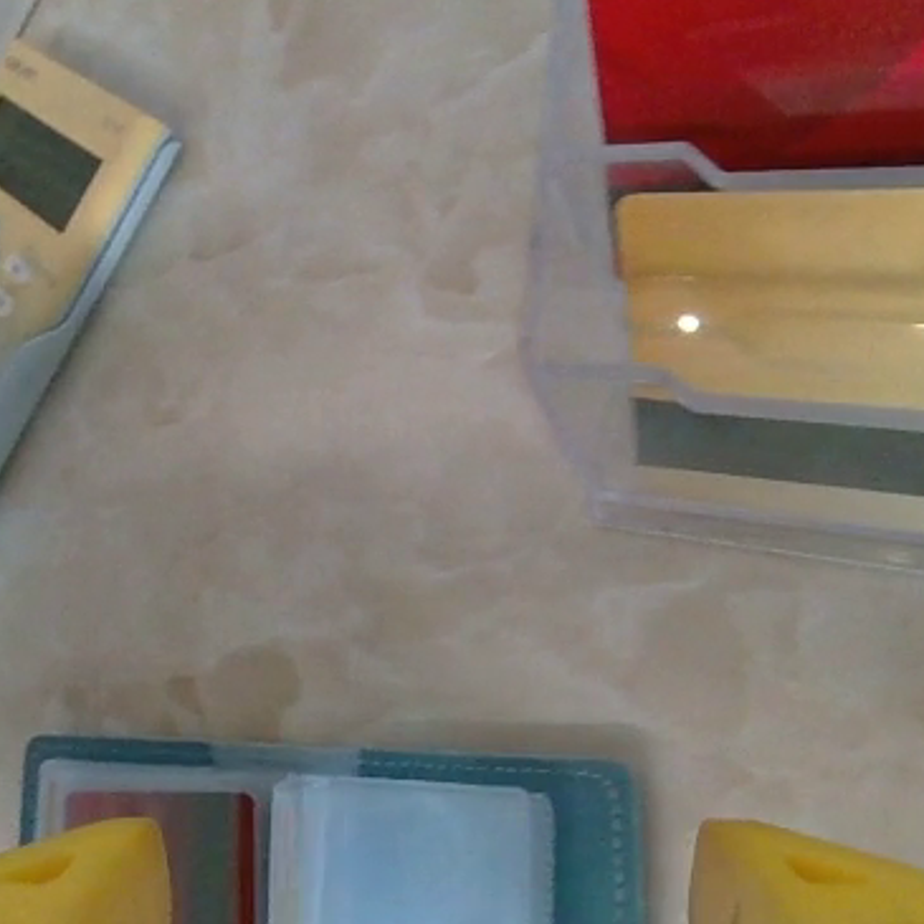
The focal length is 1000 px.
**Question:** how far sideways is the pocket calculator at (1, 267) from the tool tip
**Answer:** 4.6 in to the left

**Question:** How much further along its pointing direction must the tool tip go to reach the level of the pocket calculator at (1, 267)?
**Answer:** 8.2 in

